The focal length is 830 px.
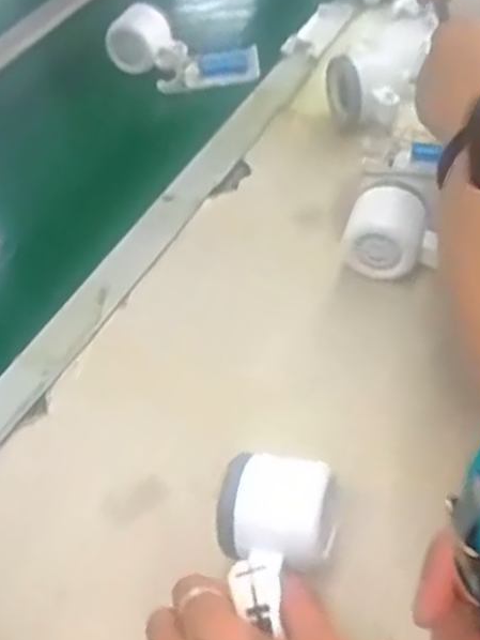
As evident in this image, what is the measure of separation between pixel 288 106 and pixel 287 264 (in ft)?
0.68

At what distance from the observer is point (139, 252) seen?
685mm

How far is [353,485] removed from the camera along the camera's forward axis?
1.587ft

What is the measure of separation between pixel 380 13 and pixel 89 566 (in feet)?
2.21

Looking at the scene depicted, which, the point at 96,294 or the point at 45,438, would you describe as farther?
the point at 96,294

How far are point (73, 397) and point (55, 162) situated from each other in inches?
37.50

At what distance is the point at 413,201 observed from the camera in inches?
24.62

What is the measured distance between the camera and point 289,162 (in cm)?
76.2

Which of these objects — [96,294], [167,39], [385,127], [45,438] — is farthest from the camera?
[167,39]

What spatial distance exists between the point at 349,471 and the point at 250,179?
332mm

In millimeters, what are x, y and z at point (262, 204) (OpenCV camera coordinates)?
(19, -96, 723)

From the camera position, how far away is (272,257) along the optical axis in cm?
68.7

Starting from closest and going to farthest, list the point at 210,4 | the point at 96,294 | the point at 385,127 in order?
the point at 96,294, the point at 385,127, the point at 210,4

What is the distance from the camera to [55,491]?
52.0cm

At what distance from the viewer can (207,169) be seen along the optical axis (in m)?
0.75

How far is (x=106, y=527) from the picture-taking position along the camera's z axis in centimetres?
50.5

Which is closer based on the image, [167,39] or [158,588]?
[158,588]

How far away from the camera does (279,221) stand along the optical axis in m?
0.71

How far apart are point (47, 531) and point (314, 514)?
17.8 centimetres

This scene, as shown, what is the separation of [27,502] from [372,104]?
18.04 inches

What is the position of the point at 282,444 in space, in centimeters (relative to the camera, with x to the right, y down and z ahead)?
(2.7, 8.1, 53.4)

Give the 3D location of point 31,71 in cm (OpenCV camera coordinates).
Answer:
(-33.6, -39.5, 137.2)
